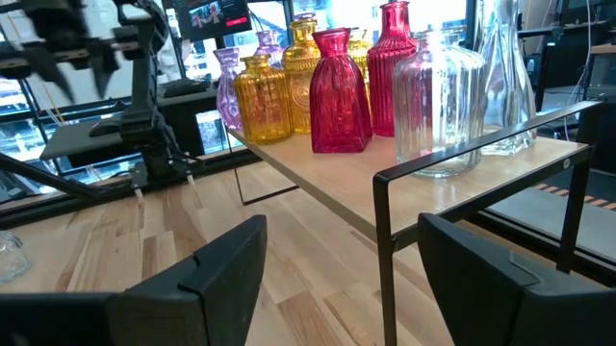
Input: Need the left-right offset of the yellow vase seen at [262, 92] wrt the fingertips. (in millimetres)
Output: left: 68
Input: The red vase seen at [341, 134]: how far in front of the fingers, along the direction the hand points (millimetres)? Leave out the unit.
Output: 194
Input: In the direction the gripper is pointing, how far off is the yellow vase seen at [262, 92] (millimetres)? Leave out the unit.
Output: 259
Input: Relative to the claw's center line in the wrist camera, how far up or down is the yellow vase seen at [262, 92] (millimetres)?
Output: up: 19
